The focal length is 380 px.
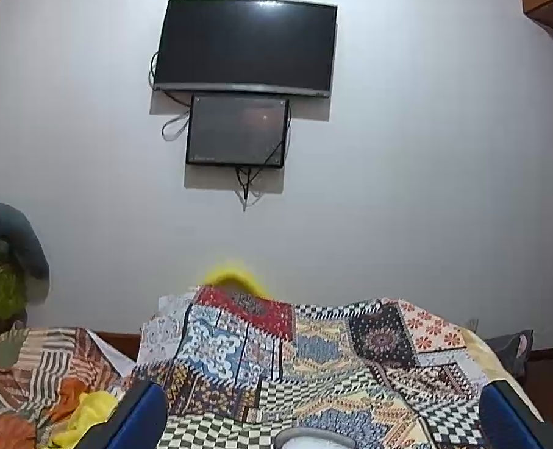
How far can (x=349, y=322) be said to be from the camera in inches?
37.03

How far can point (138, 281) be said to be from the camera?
5.186ft

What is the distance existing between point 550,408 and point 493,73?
5.711 feet

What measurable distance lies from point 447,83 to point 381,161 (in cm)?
52.3

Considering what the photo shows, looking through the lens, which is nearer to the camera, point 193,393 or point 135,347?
point 193,393

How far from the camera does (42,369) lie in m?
0.84

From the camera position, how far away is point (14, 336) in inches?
37.03

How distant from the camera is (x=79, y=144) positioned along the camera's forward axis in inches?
58.78

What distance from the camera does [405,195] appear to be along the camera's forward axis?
5.256ft

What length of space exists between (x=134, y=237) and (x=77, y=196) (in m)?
0.34

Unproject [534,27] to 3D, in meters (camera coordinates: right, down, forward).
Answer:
(1.373, -1.191, 1.526)

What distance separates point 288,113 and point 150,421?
4.874 ft

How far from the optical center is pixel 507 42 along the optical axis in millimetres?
1532

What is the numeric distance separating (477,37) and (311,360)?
1.73 meters

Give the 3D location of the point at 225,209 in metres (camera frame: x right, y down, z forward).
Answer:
(-0.215, -0.064, 1.571)

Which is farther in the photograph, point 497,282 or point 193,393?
point 497,282

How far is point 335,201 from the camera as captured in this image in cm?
158.9

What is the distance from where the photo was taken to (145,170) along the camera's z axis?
5.016 ft

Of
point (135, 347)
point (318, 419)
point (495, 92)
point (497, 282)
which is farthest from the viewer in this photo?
point (497, 282)

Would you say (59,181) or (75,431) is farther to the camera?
(59,181)

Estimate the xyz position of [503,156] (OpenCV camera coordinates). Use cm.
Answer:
(110.4, -37.7, 160.0)

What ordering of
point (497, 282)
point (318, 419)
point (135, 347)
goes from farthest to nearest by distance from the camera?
point (497, 282) > point (135, 347) > point (318, 419)

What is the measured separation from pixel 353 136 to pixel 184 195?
0.76m
